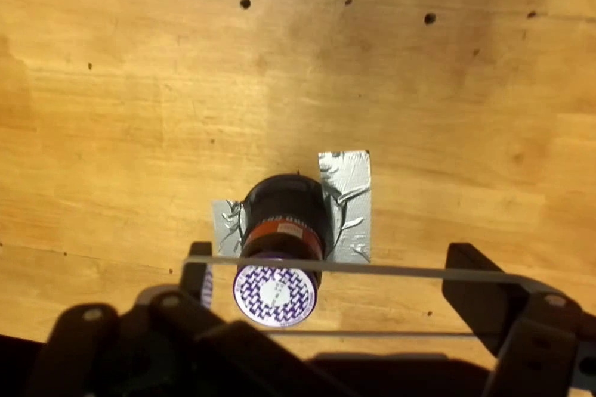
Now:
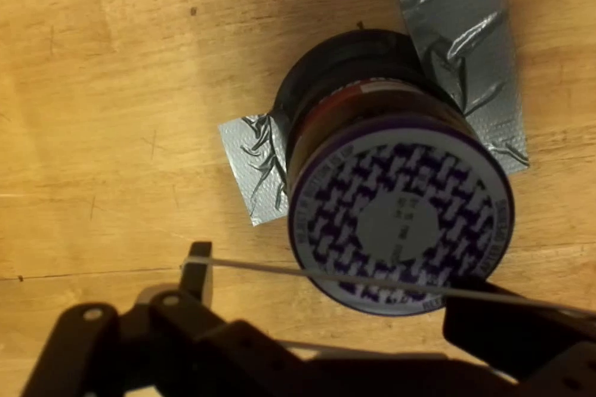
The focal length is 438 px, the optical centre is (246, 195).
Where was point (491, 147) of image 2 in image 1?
[353, 248]
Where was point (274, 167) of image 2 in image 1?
[237, 230]
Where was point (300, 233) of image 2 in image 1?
[237, 287]
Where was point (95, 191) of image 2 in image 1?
[129, 215]
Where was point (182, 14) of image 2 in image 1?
[205, 140]
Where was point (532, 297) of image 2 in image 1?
[362, 329]
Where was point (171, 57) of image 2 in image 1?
[194, 159]
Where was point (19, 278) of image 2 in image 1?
[64, 253]
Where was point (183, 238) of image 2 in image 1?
[176, 254]
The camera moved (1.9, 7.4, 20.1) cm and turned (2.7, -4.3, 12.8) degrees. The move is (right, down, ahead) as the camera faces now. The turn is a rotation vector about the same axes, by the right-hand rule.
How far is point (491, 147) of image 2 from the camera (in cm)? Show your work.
Match in image 1: (353, 248)
Lens distortion: small
Without the rotation = (353, 248) rotated by (-2.7, 4.3, -12.8) degrees = (401, 241)
Shift in y = 241 - 147 = 94 px
Pixels from centre = 241 - 195 = 46 px
Depth = (focal length * move down - pixels from centre * move ahead) / shift = (438 * 7.4 - 46 * 20.1) / 94 = (3241.2 - 924.6) / 94 = 2316.6 / 94 = 24.6 cm
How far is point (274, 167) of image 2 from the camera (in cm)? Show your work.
Match in image 1: (237, 230)
Lens distortion: small
Without the rotation = (237, 230) rotated by (-2.7, 4.3, -12.8) degrees = (280, 248)
Shift in y = 248 - 167 = 81 px
Pixels from centre = 248 - 195 = 53 px
Depth = (focal length * move down - pixels from centre * move ahead) / shift = (438 * 7.4 - 53 * 20.1) / 81 = (3241.2 - 1065.3) / 81 = 2175.9 / 81 = 26.9 cm
